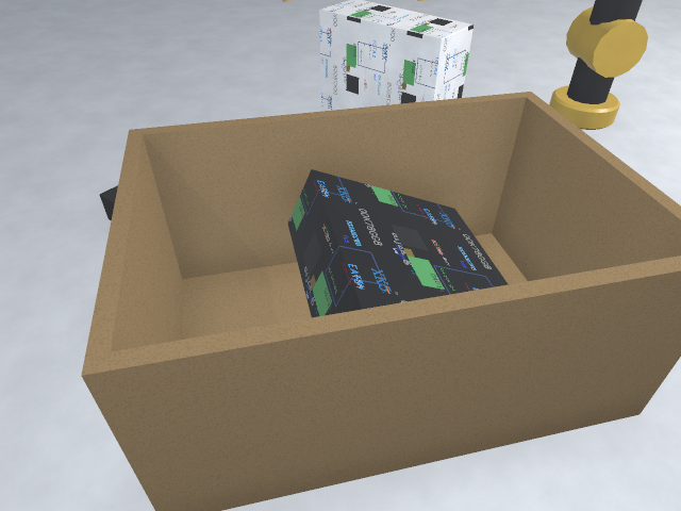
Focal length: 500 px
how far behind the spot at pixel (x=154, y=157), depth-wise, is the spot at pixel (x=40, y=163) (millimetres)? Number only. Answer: 281
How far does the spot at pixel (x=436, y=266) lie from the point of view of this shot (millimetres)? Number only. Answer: 413
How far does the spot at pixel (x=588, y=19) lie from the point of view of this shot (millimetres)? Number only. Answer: 753
